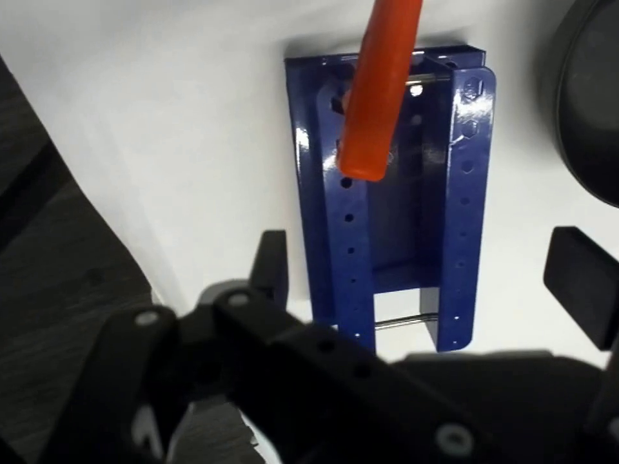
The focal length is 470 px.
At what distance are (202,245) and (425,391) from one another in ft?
0.85

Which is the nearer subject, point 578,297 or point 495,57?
point 578,297

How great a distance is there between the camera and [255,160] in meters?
0.29

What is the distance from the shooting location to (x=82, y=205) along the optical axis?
1580mm

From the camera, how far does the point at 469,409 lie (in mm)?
69

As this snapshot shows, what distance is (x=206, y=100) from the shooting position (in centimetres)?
27.9

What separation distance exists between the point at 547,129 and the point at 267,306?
0.820 feet

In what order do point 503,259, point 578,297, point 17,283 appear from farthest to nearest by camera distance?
1. point 17,283
2. point 503,259
3. point 578,297

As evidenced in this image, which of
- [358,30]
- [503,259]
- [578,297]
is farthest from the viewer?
[503,259]

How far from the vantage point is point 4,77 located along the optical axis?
1.41 meters

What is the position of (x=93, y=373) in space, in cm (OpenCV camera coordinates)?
(-3.9, 2.6, 8.9)

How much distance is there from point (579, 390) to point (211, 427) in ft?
6.68

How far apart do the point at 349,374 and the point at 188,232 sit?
0.817 ft

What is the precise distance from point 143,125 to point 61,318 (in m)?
1.70

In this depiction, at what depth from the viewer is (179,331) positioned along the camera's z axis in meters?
0.11

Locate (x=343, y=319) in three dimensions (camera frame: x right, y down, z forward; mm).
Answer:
(20, 51, 276)

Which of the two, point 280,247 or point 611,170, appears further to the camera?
point 611,170

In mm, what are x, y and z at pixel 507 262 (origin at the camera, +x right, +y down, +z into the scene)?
(147, 23, 340)

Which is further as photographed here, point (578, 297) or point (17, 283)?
point (17, 283)

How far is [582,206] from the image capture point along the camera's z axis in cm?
32.0

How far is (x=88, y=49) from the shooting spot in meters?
0.27

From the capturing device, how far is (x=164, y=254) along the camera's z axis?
322 mm

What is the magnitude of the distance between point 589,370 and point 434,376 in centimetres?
3.4
